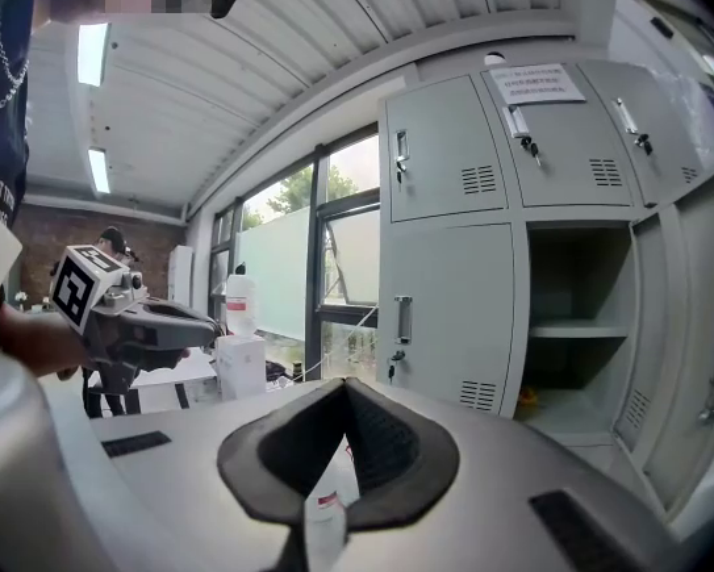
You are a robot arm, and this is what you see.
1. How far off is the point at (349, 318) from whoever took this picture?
It's about 1.42 m away.
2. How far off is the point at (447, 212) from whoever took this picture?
It's about 0.40 m away.
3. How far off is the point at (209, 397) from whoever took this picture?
It's about 1.79 m away.
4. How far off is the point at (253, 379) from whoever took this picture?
It's about 1.37 m away.
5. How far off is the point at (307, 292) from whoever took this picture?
It's about 1.58 m away.
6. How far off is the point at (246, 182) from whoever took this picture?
It's about 2.16 m away.
